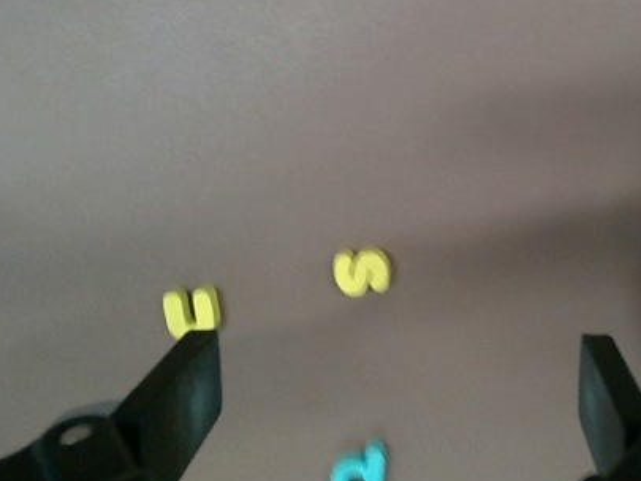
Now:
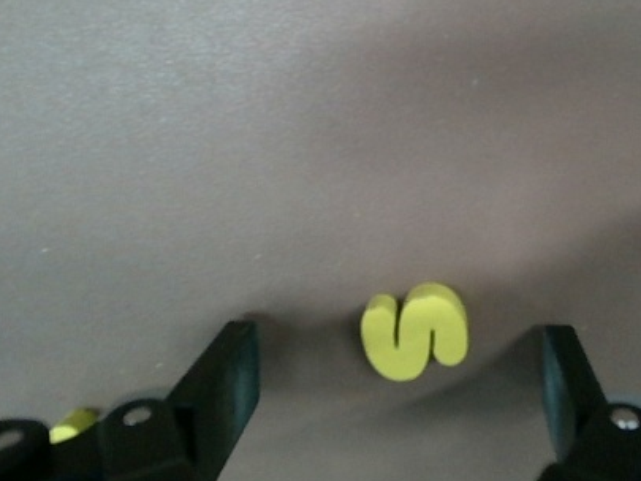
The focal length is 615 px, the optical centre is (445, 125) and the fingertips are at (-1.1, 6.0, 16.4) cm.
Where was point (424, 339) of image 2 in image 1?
[366, 277]
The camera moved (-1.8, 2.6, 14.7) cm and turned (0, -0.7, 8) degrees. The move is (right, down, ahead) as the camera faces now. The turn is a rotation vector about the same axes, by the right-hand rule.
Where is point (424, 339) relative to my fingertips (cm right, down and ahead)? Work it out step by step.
In image 1: (366, 277)
Lens distortion: small
With the camera's turn undone = (366, 277) rotated by (0, 0.7, -8) degrees = (395, 286)
Disparity in y = 286 - 339 = -53 px
Pixels from centre = 286 - 125 = 161 px
Depth = (focal length * move down - pixels from centre * move ahead) / disparity = (615 * 2.6 - 161 * 14.7) / (-53) = (1599 - 2366.7) / (-53) = -767.7 / (-53) = 14.5 cm
Right of the camera = (x - centre x) * depth / focal length = (424 - 445) * 14.5 / 615 = -0.5 cm
Down from the camera = (y - centre y) * depth / focal length = (339 - 125) * 14.5 / 615 = 5.0 cm
From the fingertips = (right, down, depth) - fingertips = (-0.5, 5.0, 14.5) - (-1.1, 6.0, 16.4) = (0.6, -1.0, -1.9) cm
Between the fingers? maybe
